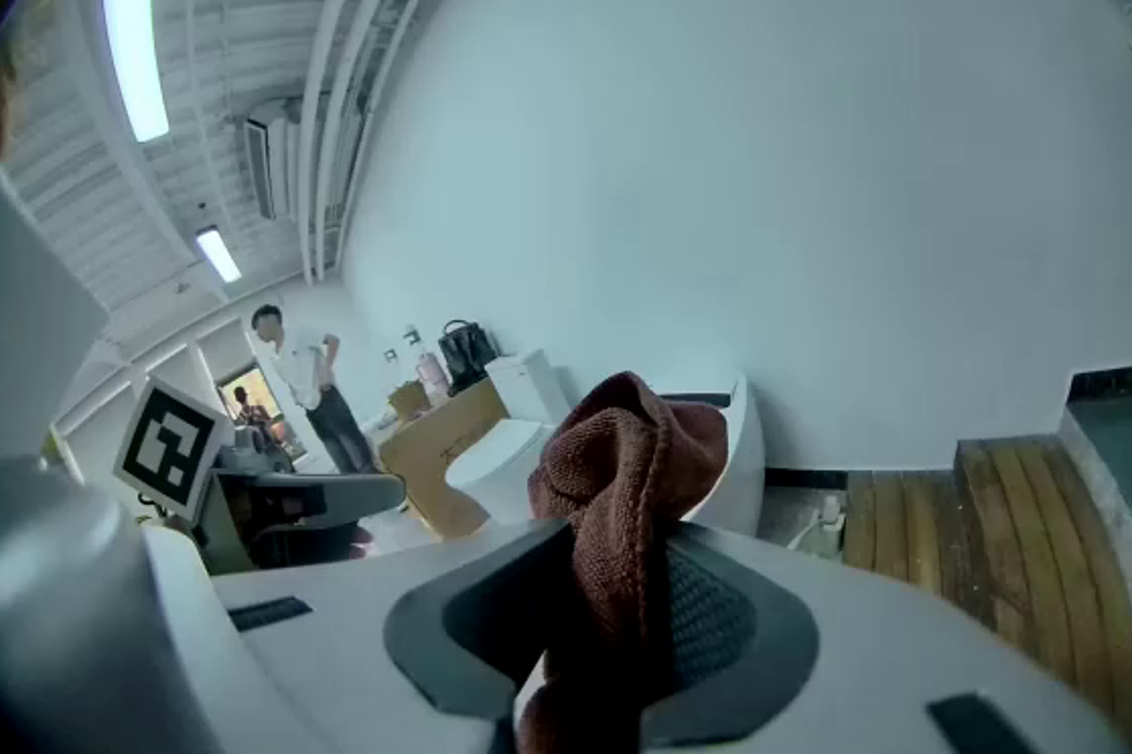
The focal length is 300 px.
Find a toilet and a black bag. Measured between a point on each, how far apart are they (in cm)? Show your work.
Toilet: pixel (493, 471), depth ~ 107.5 cm
Black bag: pixel (467, 347), depth ~ 153.8 cm
Offset across the image ~ 58.6 cm
Depth offset = 153.8 - 107.5 = 46.3 cm
Total distance = sqrt(offset across the image**2 + depth offset**2) = sqrt(58.6**2 + 46.3**2) = 74.7 cm
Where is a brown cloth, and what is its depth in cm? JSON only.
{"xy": [633, 459], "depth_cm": 9.5}
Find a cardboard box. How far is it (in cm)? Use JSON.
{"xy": [427, 444], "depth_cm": 127.2}
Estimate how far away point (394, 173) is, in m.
1.58
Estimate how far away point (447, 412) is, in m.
1.37
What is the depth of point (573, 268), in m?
1.13
